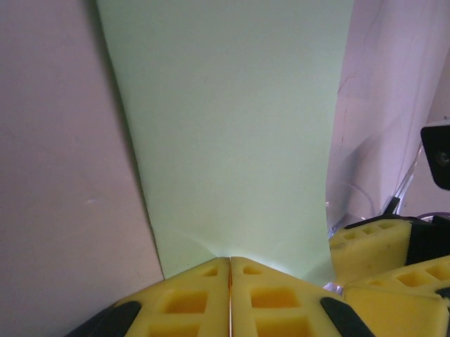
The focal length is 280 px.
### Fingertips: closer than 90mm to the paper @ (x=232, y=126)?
Yes.

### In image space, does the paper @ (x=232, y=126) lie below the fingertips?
No.

